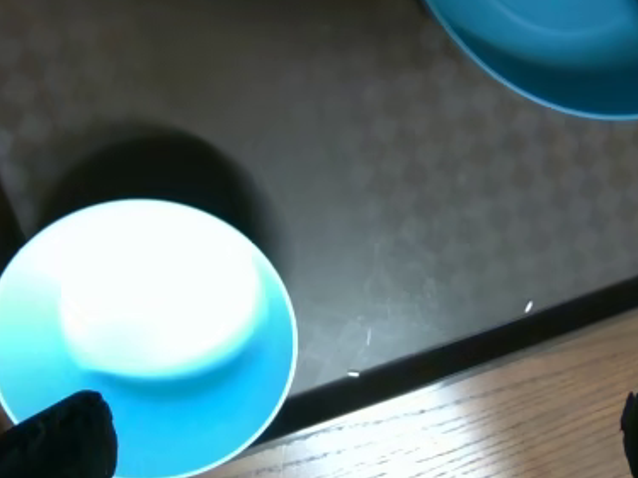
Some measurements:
[request] can u tell if the light-blue cup at pixel (x=140, y=262) is left or right of gripper
Tell me briefly.
[reply] Confirmed: left.
[request] Distance of the black tray at pixel (x=135, y=45) from the gripper fingertips (cm)? No need to be exact. Tell me briefly.
[reply] I'd put it at 21 cm.
[request] Quick check: fingertips to the light-blue cup at pixel (x=140, y=262), along the approach axis, how far (cm)? No need to be exact. Tell me briefly.
[reply] 15 cm.
